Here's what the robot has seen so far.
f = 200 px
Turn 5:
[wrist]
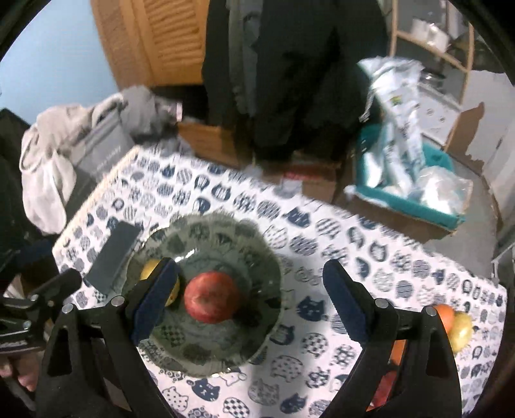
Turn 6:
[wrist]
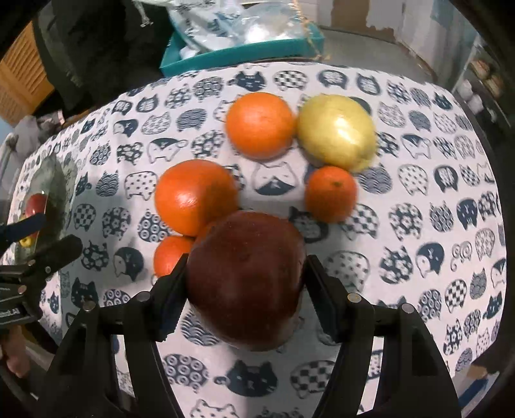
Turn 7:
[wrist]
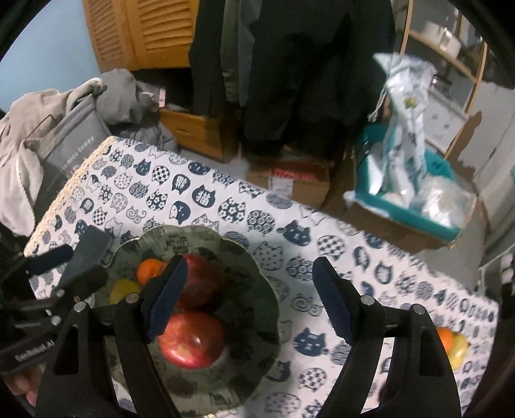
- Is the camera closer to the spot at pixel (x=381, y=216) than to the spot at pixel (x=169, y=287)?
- no
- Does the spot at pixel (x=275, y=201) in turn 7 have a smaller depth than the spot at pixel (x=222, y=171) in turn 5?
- yes
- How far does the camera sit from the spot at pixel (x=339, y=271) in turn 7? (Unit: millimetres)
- 229 millimeters
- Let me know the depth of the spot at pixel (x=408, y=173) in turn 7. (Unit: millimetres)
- 353 millimeters
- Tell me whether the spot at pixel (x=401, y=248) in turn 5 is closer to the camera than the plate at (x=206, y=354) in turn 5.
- no
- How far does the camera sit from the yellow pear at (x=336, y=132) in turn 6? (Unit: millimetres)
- 128 millimeters
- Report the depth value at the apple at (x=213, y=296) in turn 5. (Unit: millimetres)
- 221 millimeters
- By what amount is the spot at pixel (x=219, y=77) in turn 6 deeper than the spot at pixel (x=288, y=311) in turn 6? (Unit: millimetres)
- 134 millimeters
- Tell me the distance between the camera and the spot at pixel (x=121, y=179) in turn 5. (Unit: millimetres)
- 431 millimeters
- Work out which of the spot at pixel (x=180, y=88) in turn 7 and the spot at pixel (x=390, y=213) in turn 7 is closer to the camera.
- the spot at pixel (x=390, y=213) in turn 7
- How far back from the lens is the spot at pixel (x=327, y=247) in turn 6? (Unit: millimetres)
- 154 millimeters
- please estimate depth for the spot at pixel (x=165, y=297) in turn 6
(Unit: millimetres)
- 72 millimeters
